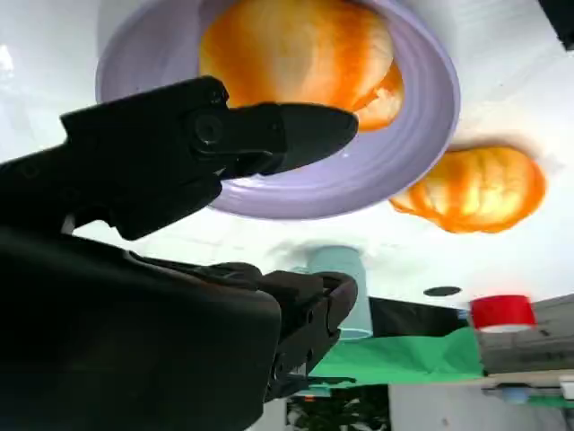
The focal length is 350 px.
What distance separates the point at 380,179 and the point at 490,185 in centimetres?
7.1

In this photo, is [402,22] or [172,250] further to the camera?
[172,250]

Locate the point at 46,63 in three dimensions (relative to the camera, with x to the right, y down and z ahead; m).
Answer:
(-0.132, -0.085, 0.191)

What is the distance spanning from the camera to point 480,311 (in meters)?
0.585

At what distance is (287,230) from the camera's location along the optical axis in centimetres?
37.3

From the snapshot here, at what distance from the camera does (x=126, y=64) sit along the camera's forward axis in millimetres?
171

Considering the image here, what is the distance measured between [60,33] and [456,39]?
19.9 cm

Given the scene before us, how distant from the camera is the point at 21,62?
19.1 cm

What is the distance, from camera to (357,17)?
14.4 centimetres

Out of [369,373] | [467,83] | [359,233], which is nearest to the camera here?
[467,83]

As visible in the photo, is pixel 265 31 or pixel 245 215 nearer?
pixel 265 31

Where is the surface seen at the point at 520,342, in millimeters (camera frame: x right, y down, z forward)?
(1160, 615, 1728)

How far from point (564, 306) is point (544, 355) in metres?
0.249

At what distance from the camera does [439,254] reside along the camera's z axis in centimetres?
42.2

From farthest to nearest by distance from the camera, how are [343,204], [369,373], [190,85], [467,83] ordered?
[369,373], [343,204], [467,83], [190,85]

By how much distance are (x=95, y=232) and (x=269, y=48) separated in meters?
0.324

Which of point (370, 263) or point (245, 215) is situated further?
point (370, 263)

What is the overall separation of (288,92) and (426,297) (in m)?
0.533

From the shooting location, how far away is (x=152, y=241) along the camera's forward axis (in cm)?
40.6

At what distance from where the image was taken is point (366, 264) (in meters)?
0.460

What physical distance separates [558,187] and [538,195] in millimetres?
84

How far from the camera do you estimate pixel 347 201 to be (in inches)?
10.86

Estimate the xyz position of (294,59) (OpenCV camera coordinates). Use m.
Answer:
(0.003, -0.067, 0.147)
